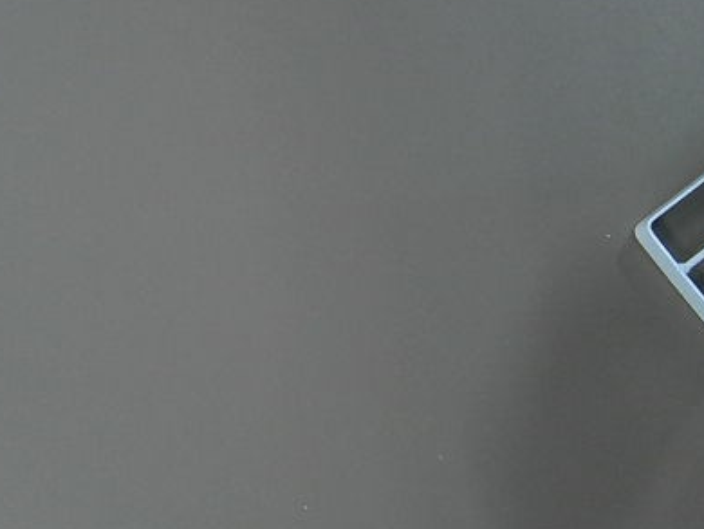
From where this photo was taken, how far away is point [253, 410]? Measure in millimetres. 376
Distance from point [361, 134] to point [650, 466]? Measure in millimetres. 200
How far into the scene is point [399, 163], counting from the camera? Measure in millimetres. 400
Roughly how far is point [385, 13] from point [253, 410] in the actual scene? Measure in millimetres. 198
